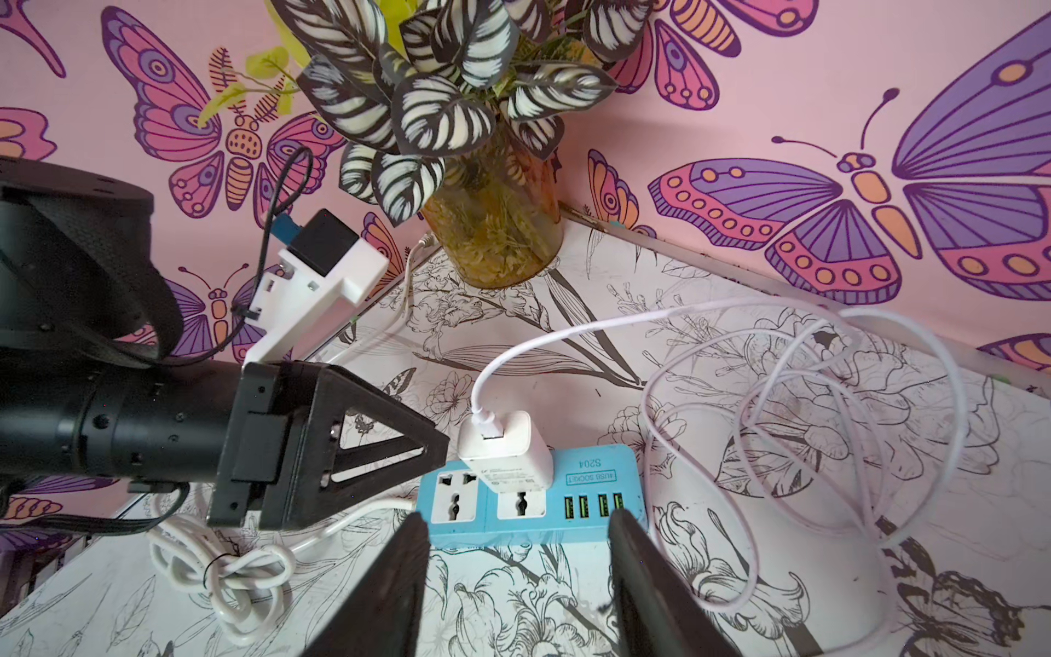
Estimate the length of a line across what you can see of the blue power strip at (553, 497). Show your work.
True size ≈ 15.4 cm
Edge pixels: (419, 511), (641, 489)
Size in the image = √((641 - 419)² + (511 - 489)²) = 223 px
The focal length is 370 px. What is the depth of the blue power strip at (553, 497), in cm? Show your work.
Depth = focal length · true size / size in the image = 370 · 15.4 / 223 = 25.6 cm
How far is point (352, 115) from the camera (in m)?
0.211
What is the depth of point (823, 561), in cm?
20.7
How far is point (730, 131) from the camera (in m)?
0.300
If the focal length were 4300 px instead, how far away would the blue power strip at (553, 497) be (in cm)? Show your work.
Depth = focal length · true size / size in the image = 4300 · 15.4 / 223 = 297.0 cm
